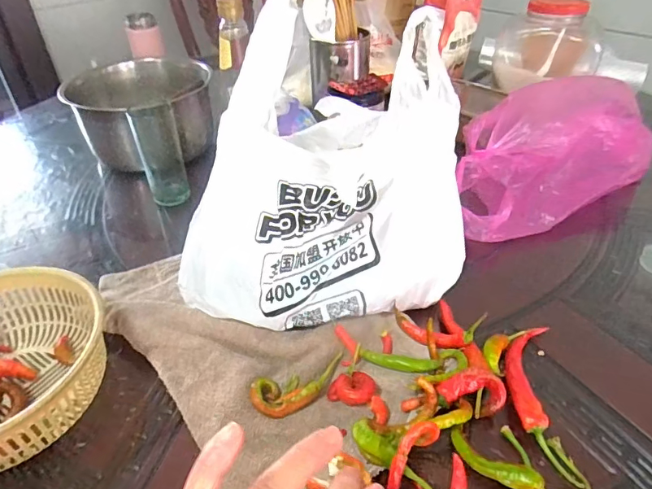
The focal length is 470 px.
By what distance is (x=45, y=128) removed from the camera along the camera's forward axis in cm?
89.6

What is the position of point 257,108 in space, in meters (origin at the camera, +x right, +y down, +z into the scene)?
(-0.054, -0.106, 0.372)

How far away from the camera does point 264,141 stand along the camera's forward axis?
0.38 metres

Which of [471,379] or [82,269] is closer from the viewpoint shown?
[471,379]

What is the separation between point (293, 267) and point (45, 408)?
0.23 meters

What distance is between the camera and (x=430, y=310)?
50.2 cm

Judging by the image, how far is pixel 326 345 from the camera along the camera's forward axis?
426 millimetres

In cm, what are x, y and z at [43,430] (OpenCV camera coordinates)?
(-22.0, 14.5, 36.2)

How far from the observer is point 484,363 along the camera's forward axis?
42.0 centimetres

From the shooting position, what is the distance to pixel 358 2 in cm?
95.5

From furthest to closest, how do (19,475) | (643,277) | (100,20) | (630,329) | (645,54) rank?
(100,20) → (645,54) → (643,277) → (630,329) → (19,475)

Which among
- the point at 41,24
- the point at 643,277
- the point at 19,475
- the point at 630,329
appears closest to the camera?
the point at 19,475

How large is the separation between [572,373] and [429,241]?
0.18 meters

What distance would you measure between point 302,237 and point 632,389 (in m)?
0.33

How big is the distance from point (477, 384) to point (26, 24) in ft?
6.44

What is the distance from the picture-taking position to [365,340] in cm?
44.8

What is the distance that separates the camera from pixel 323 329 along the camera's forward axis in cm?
43.7

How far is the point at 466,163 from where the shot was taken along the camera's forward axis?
0.64 m

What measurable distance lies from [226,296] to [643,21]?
120.5 centimetres

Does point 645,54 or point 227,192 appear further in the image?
point 645,54

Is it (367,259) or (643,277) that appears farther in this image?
(643,277)

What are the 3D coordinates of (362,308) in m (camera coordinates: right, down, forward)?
(0.035, 0.062, 0.455)

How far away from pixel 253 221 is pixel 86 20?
1846 millimetres
